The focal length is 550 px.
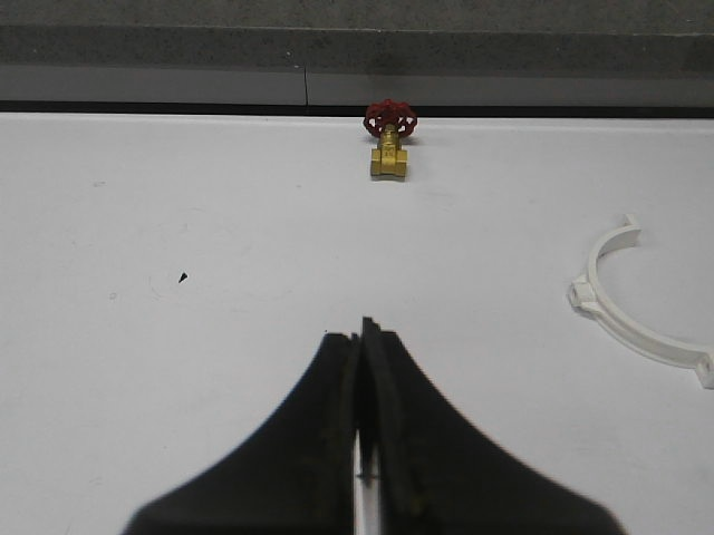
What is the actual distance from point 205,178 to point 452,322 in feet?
0.872

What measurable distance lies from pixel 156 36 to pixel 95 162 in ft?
0.433

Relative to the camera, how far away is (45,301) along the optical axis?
409 mm

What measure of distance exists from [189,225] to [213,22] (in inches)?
7.75

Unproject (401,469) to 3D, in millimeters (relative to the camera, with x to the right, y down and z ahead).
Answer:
(5, 29, 69)

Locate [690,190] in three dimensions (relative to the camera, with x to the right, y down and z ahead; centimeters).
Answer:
(30.0, -4.8, 49.9)

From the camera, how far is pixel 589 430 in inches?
13.43

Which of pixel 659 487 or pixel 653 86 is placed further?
pixel 653 86

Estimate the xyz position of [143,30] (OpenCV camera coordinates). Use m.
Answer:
(-0.198, -0.196, 0.510)

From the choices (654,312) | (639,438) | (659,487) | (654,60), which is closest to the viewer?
(659,487)

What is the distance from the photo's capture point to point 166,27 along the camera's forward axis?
20.03 inches

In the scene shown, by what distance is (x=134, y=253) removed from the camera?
1.457 feet

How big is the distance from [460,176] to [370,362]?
1.398 ft

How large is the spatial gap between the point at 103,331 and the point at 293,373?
0.142 m

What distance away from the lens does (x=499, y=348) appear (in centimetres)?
38.3

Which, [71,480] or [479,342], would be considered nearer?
[71,480]

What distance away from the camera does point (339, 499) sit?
0.062 metres

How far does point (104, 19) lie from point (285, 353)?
0.368 meters

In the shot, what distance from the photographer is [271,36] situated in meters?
0.513

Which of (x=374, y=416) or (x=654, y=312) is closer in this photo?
(x=374, y=416)

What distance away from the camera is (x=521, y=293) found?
16.41 inches

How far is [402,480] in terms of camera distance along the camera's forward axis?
0.220ft

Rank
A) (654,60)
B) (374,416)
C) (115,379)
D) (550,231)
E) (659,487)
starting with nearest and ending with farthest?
(374,416)
(659,487)
(115,379)
(550,231)
(654,60)
